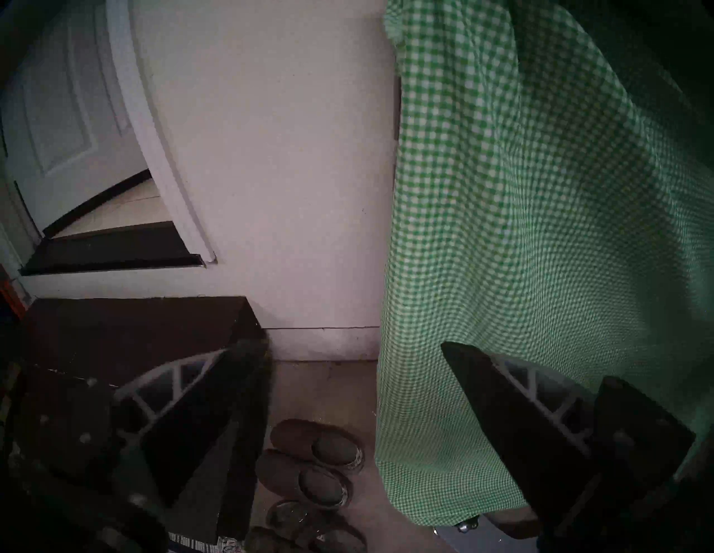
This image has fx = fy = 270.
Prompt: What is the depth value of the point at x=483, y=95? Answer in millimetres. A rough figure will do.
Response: 116

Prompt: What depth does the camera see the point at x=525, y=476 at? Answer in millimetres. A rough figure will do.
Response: 63

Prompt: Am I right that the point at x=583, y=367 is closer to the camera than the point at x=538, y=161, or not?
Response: No.

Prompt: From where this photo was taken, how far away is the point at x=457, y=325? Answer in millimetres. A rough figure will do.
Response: 232

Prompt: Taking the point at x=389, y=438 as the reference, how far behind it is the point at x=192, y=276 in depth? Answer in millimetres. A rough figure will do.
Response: 294

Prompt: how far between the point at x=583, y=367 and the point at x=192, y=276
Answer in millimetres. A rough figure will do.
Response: 805

